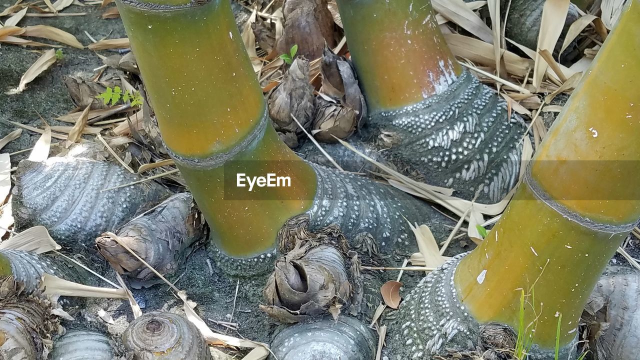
(1) I need the actual distance from the dry leaf seen at (486, 54) to the small green seedling seen at (119, 95), not the on-screen one. Answer in a sentence.
Solution: The distance of the dry leaf seen at (486, 54) from the small green seedling seen at (119, 95) is about 0.364 metres.
(2) Let me know the depth of the dry leaf seen at (486, 54). Answer in a sentence.
Solution: The z-distance from the camera to the dry leaf seen at (486, 54) is 0.859 metres.
(3) Could you check which is nearer to the camera, the spot at pixel (630, 135) or the small green seedling seen at (119, 95)? Answer in a sentence.
Solution: Of the small green seedling seen at (119, 95) and the spot at pixel (630, 135), the one nearer the lens is the spot at pixel (630, 135).
(4) In this picture, how far from the camera is the spot at pixel (619, 48)? Answer in a sentence.
Solution: Looking through the camera, the spot at pixel (619, 48) is about 0.493 metres away.
(5) Estimate the camera's range to the spot at pixel (87, 123). Answer in a sentence.
Solution: From the viewpoint of this photo, the spot at pixel (87, 123) is 0.880 metres away.
(6) From where this photo was taken, how far away is the spot at pixel (337, 95)? Answer in a sentence.
Solution: The distance from the camera to the spot at pixel (337, 95) is 0.776 metres.
(7) Work out how far the spot at pixel (630, 135) is from the spot at pixel (337, 95). Answer in a sentence.
Solution: The Euclidean distance from the spot at pixel (630, 135) to the spot at pixel (337, 95) measures 0.321 metres.
(8) Tell me the distance between the spot at pixel (87, 123) and the spot at pixel (619, 48). Answer in a sentence.
Solution: The spot at pixel (619, 48) lies at a distance from the spot at pixel (87, 123) of about 0.558 metres.
